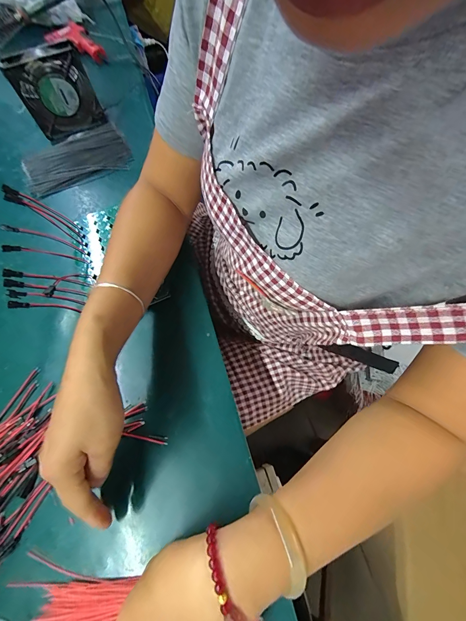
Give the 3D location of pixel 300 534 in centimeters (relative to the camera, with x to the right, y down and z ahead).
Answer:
(4.6, 15.5, 19.9)

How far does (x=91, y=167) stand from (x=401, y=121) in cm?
52.6

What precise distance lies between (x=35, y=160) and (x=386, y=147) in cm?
59.7

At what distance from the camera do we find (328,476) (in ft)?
0.73

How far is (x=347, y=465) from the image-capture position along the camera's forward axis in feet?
0.75

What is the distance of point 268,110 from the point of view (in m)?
0.19

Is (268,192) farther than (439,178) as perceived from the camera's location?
Yes

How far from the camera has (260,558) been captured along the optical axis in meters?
0.18

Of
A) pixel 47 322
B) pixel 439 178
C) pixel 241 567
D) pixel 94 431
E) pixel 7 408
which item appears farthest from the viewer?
pixel 47 322

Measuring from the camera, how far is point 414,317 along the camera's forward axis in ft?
0.67

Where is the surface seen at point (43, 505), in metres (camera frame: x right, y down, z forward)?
(-0.192, 0.199, 0.293)

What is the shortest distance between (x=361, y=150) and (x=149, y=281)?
0.780ft

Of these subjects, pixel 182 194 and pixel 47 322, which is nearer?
pixel 182 194

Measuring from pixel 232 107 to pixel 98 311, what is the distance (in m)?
0.20

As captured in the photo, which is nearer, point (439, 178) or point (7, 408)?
point (439, 178)

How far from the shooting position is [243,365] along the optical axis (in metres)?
0.45

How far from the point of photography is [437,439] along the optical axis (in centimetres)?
22.6

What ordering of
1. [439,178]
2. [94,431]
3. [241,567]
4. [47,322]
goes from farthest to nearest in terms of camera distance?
[47,322] > [94,431] > [241,567] > [439,178]

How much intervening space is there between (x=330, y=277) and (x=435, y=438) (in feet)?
0.50

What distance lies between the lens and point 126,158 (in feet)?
1.73

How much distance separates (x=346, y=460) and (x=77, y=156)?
62.0 cm

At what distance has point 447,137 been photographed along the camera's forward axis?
14.5cm

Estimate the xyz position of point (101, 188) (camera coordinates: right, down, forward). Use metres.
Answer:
(-0.231, -0.214, 0.507)
